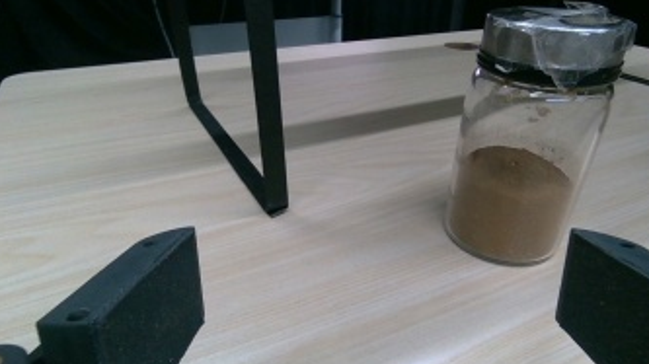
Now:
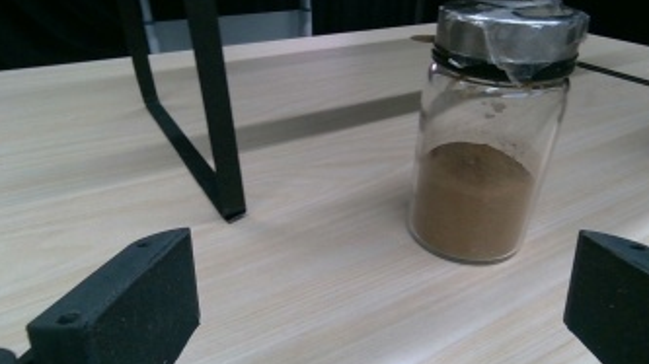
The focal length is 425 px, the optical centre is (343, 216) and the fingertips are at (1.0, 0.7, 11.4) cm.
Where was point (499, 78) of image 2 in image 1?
[545, 84]
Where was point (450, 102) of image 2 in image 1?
[494, 106]
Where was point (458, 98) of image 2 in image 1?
[503, 102]
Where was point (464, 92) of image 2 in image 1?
[509, 96]
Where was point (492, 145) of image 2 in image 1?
[531, 150]
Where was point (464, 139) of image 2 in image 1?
[503, 143]
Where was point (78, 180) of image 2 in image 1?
[128, 172]
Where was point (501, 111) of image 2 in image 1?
[545, 116]
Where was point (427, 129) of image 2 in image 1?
[469, 132]
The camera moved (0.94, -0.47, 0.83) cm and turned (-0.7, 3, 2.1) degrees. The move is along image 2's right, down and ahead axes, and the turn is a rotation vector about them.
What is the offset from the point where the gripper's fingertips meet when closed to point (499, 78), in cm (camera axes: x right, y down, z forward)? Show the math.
Same point in image 1: (545, 84)
Lens distortion: small
With the camera's turn undone = (545, 84) rotated by (0.7, -3, -2.1) degrees = (514, 75)
Shift in x = 514 − 499 = 15 px
Pixels from centre = 514 − 343 = 171 px
Depth = (focal length × move right − pixels from centre × move ahead) / shift = (425 × 0.94 − 171 × 0.83) / 15 = (399.5 − 141.93) / 15 = 257.57 / 15 = 17.2 cm
Right of the camera = (x − centre x) × depth / focal length = (499 − 343) × 17.2 / 425 = 6.3 cm
Down from the camera = (y − centre y) × depth / focal length = (78 − 216) × 17.2 / 425 = -5.6 cm
Offset = (right, down, depth) − fingertips = (6.3, -5.6, 17.2) − (1.0, 0.7, 11.4) = (5.3, -6.3, 5.8) cm
Between the fingers? no
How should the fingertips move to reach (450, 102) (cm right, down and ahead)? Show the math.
Same point in image 1: (494, 106)
Lens distortion: small
With the camera's turn undone = (494, 106) rotated by (0.7, -3, -2.1) degrees = (466, 97)
Shift in x = 466 − 450 = 16 px
Pixels from centre = 466 − 343 = 123 px
Depth = (focal length × move right − pixels from centre × move ahead) / shift = (425 × 0.94 − 123 × 0.83) / 16 = (399.5 − 102.09) / 16 = 297.41 / 16 = 18.6 cm
Right of the camera = (x − centre x) × depth / focal length = (450 − 343) × 18.6 / 425 = 4.7 cm
Down from the camera = (y − centre y) × depth / focal length = (102 − 216) × 18.6 / 425 = -5.0 cm
Offset = (right, down, depth) − fingertips = (4.7, -5.0, 18.6) − (1.0, 0.7, 11.4) = (3.7, -5.7, 7.2) cm
Between the fingers? no
